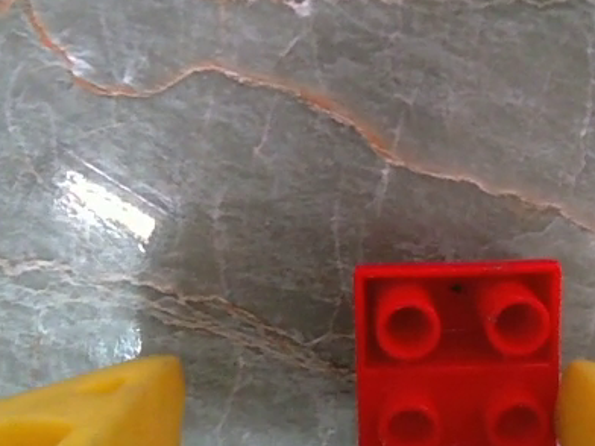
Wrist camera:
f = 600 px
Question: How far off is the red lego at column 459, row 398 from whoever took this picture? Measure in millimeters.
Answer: 93 mm

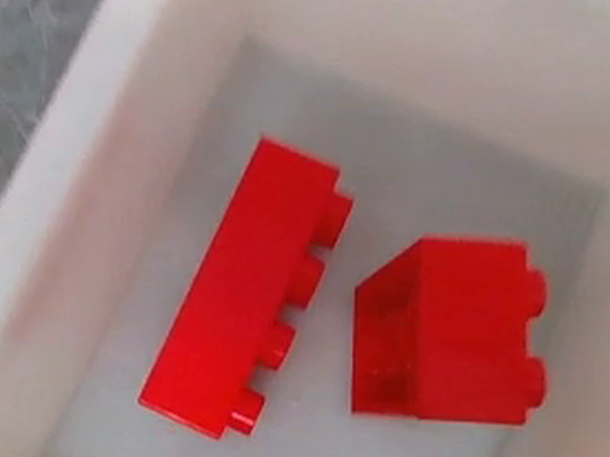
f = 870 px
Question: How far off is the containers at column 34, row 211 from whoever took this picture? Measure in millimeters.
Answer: 142 mm

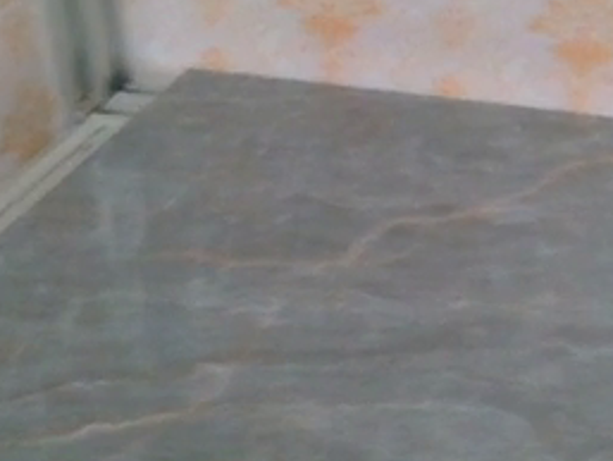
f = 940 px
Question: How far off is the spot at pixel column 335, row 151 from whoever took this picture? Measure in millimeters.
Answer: 454 mm

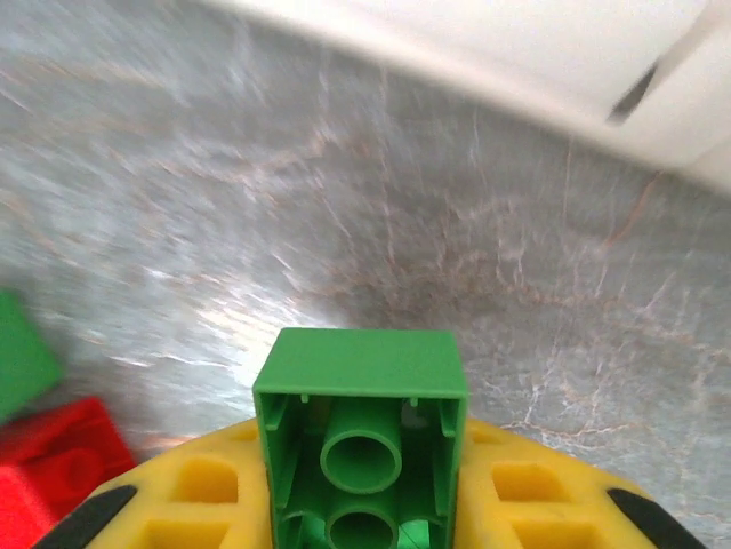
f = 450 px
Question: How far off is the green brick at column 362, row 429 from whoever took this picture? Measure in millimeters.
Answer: 71 mm

